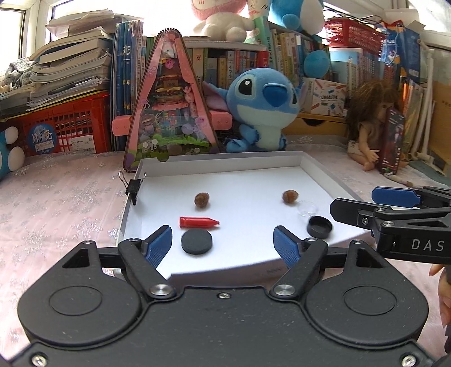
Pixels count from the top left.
- estimated width of the black round disc near x=196, y=240 (cm): 3
- Euclidean distance the black binder clip near x=132, y=186 to the shallow white cardboard tray near x=245, y=185 (cm): 17
- line length the blue plush toy near x=262, y=100 to the black round disc near x=196, y=240 (cm): 26
- depth at the black round disc near x=196, y=240 (cm): 21
